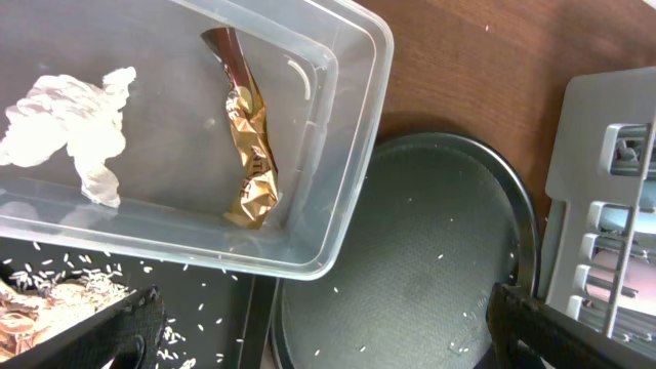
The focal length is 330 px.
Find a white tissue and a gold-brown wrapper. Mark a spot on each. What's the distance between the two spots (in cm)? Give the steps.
White tissue: pixel (67, 113), depth: about 21.0 cm
Gold-brown wrapper: pixel (256, 200), depth: about 27.7 cm
Offset across the image: about 12.2 cm
Depth offset = 27.7 - 21.0 = 6.7 cm
Straight-line distance = sqrt(offset across the image^2 + depth offset^2) = sqrt(12.2^2 + 6.7^2) = 13.9 cm
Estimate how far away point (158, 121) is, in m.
0.271
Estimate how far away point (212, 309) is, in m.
0.302
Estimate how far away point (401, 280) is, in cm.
37.9
